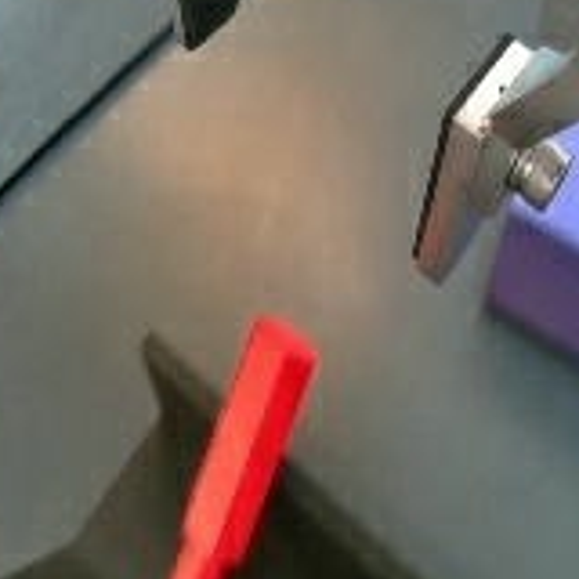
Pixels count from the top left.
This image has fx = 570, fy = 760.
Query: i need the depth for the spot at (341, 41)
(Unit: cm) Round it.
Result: ~37 centimeters
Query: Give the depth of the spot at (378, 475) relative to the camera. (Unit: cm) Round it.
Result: ~24 centimeters
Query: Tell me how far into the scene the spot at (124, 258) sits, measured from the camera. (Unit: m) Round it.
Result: ~0.29 meters
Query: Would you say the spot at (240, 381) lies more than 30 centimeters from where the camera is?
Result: no
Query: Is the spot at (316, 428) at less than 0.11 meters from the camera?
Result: no
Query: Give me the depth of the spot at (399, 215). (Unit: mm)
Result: ~301 millimeters
